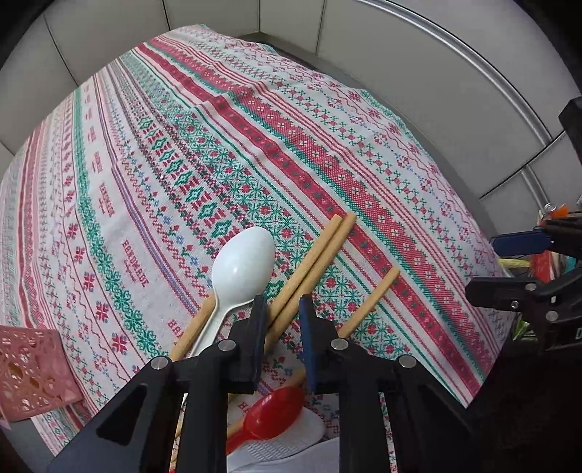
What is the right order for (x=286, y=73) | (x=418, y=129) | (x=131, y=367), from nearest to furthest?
1. (x=131, y=367)
2. (x=286, y=73)
3. (x=418, y=129)

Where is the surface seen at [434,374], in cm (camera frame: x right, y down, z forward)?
(12.2, 10.4, 12.8)

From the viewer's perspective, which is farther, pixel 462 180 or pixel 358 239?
pixel 462 180

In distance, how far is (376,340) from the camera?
0.136 m

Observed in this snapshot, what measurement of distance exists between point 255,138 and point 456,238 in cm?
20.3

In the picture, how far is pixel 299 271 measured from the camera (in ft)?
0.452

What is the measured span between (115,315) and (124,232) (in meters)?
0.065

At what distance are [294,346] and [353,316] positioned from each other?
0.043m

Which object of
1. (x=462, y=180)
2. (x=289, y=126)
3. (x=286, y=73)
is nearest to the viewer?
(x=289, y=126)

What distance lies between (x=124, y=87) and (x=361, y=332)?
0.424m

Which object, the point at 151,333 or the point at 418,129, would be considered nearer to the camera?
the point at 151,333

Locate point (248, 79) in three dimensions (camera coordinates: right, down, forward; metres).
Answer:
(-0.040, -0.188, 0.201)

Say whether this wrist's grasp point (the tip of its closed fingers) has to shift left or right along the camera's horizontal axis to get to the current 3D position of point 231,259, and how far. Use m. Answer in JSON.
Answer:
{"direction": "left", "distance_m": 0.031}

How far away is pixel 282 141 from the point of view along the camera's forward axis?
0.172 metres

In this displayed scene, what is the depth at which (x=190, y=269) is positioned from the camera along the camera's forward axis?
14.0cm

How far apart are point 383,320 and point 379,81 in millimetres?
705

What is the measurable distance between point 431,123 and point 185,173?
646 mm

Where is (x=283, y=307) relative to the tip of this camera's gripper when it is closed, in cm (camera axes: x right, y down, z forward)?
(-0.1, 0.3, 0.2)

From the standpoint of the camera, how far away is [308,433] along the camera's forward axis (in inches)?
4.46

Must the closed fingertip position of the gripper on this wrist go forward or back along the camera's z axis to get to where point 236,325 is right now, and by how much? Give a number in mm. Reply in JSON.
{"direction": "back", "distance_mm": 32}

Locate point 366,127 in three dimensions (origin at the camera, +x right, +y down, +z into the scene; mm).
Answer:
(80, -114, 185)

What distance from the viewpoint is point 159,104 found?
18.9 cm

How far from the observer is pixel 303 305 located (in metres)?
0.111

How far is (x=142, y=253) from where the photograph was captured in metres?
0.140

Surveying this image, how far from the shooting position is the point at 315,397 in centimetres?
12.3

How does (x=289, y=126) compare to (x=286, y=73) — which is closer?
(x=289, y=126)

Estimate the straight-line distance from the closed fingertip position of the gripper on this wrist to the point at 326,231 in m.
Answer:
0.056
